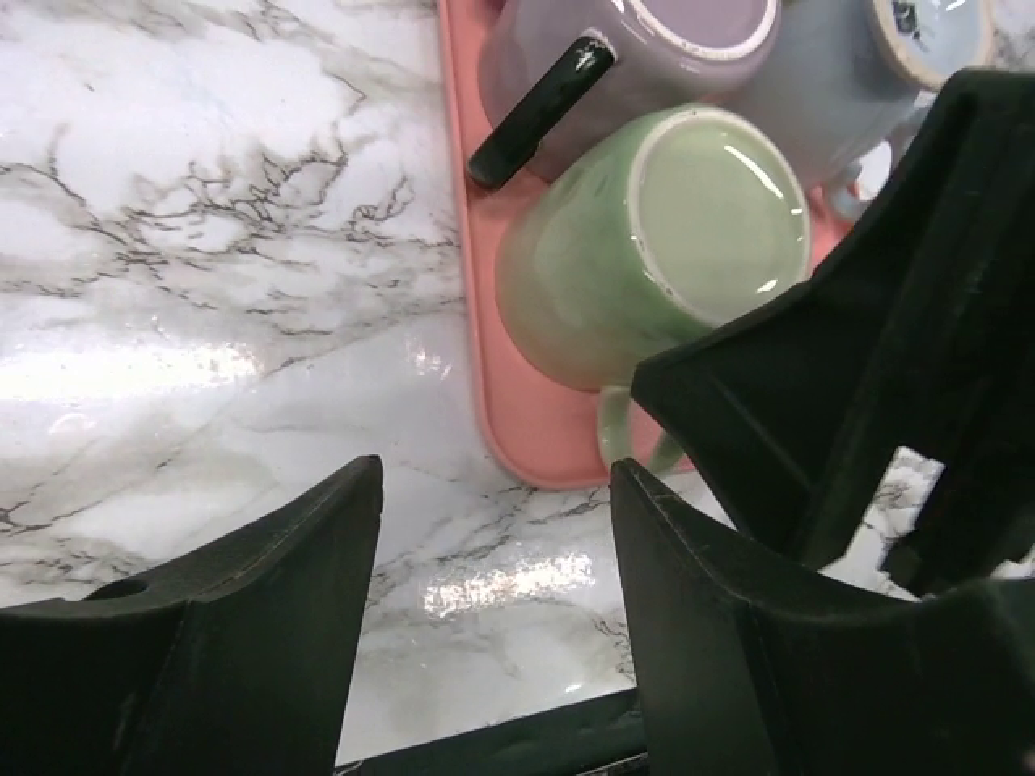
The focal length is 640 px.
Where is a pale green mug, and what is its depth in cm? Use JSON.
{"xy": [670, 233], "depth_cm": 18.6}
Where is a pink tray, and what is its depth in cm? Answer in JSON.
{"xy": [537, 421], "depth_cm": 26.0}
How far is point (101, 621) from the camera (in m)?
0.052
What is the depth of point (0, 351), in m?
0.196
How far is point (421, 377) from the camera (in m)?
0.246
